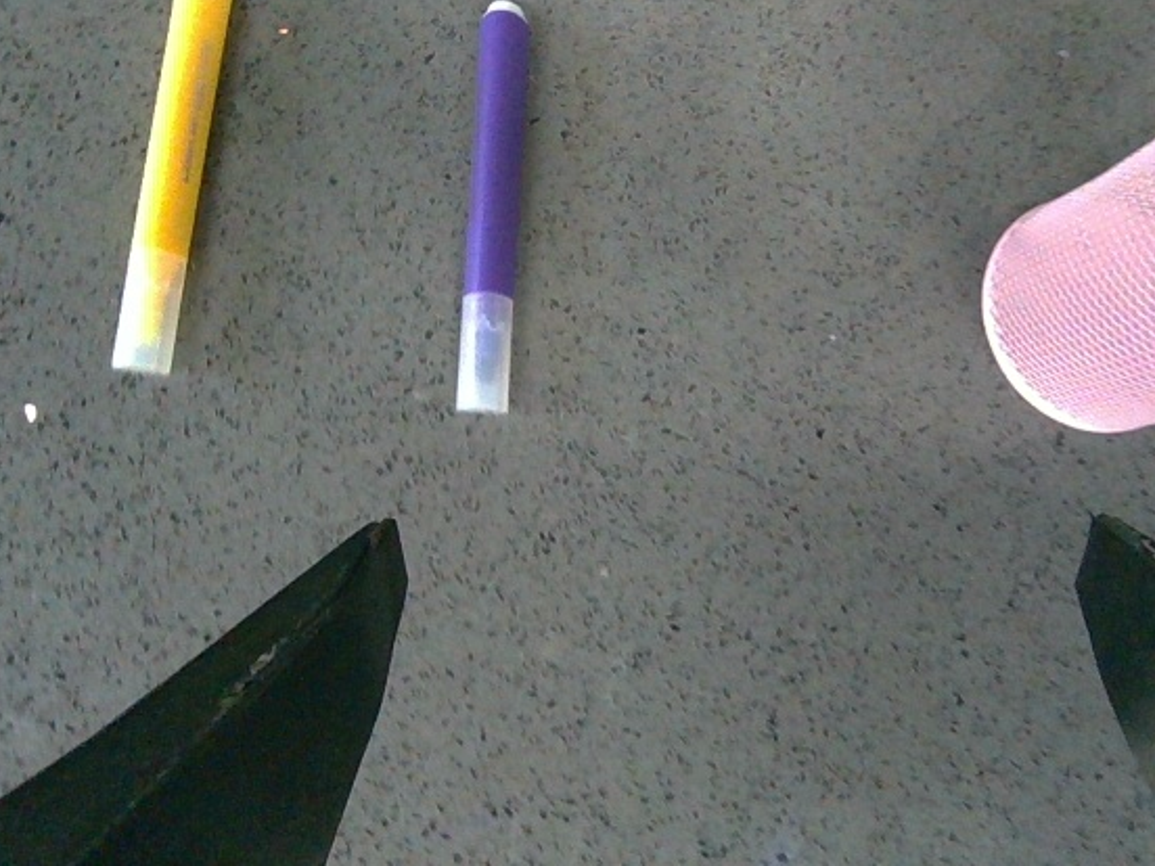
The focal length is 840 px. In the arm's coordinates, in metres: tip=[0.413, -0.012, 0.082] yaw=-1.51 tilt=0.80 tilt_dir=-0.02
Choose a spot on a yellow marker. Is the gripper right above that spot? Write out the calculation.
Yellow marker: pixel (197, 34)
Where the gripper would land: (635, 584)
Gap right in the image: about -0.139 m
Gap up in the image: about 0.158 m
Image right, in the arm's axes = (cos(yaw), sin(yaw)) = (cos(-1.51), sin(-1.51)) = (0.061, -0.998)
Image up, in the arm's axes = (-sin(yaw), cos(yaw)) = (0.998, 0.061)
Move = gap right * image right + gap up * image up = -0.139 * (0.061, -0.998) + 0.158 * (0.998, 0.061) = (0.149, 0.148) m
New position = tip + move = (0.413, -0.012) + (0.149, 0.148) = (0.562, 0.136) m
Length of the move = sqrt(0.149^2 + 0.148^2) = 0.210 m
Lined up (within 0.02 m)? 0.210 >= 0.02, so no
